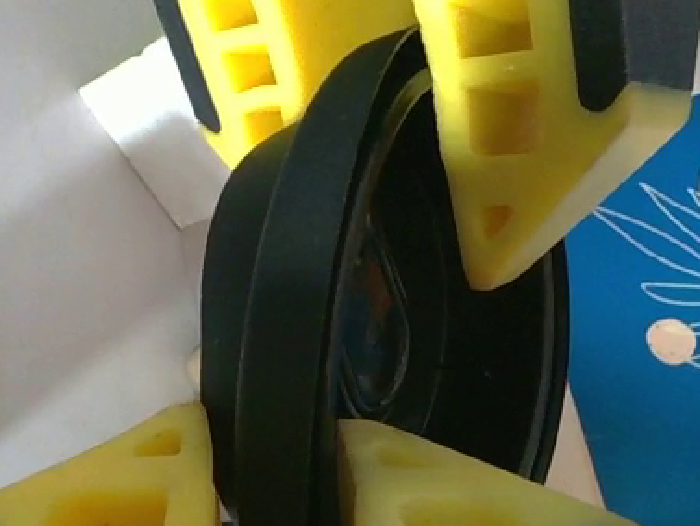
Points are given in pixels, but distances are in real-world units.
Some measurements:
Query: Estimate the distance that separates the spot at (454, 147) and the spot at (495, 447).
Result: about 6.1 cm
Query: How much more remote from the camera is the spot at (495, 447) than the spot at (454, 147)?
Result: about 3.6 cm
Query: The spot at (441, 413) — depth?
Result: about 13.7 cm
Query: distance from camera to the spot at (49, 25)?
Result: about 41.0 cm
